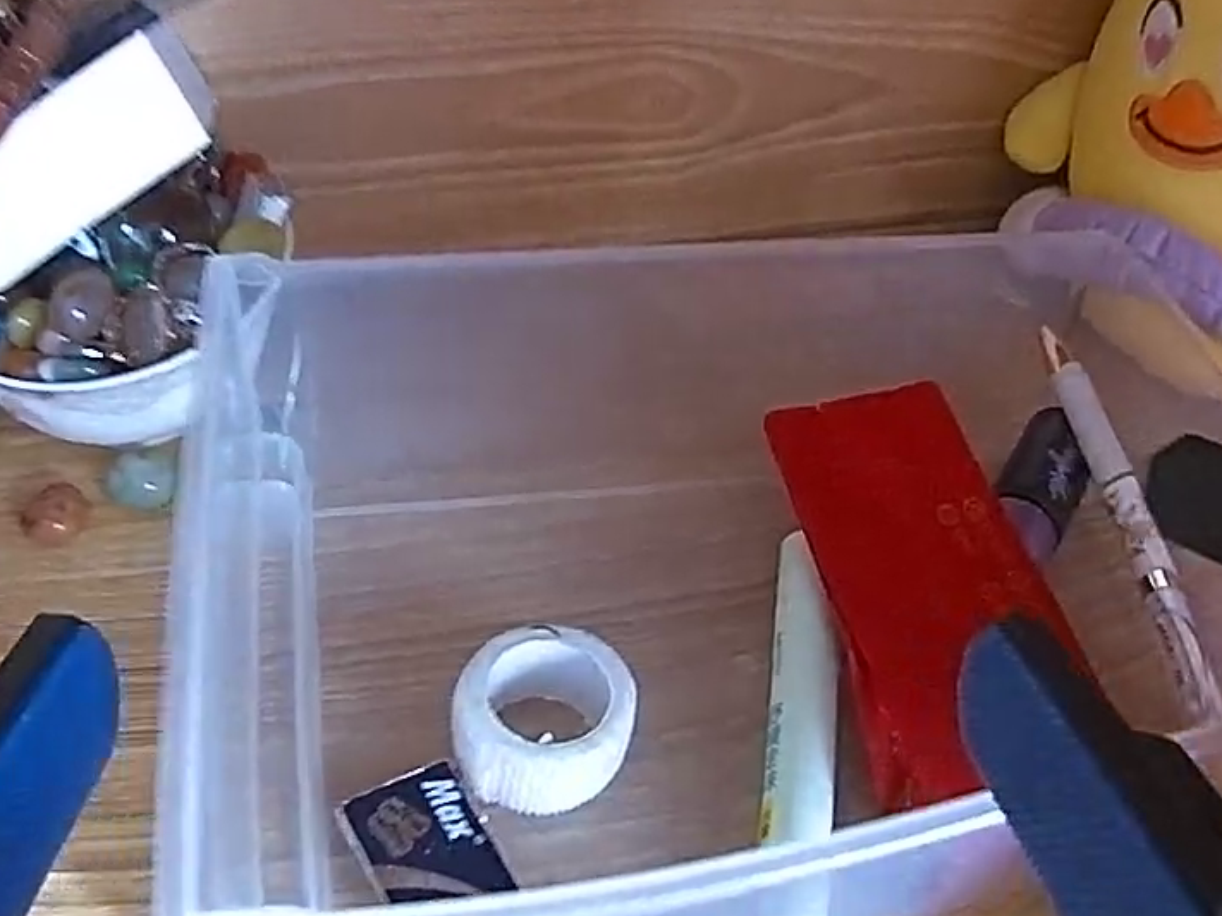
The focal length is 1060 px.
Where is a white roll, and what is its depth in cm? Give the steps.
Pixel: (518, 774)
Opposite edges: (453, 714), (633, 727)
Apparent span = √((633 − 453)² + (727 − 714)²) = 180 px
Actual span ≈ 3.8 cm
Distance = focal length × actual span ÷ apparent span = 1060 × 3.8 ÷ 180 = 22.4 cm
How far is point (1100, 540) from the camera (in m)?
0.276
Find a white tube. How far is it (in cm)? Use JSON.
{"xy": [803, 641], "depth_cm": 24.1}
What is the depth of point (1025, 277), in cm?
29.0
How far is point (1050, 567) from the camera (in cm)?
27.4
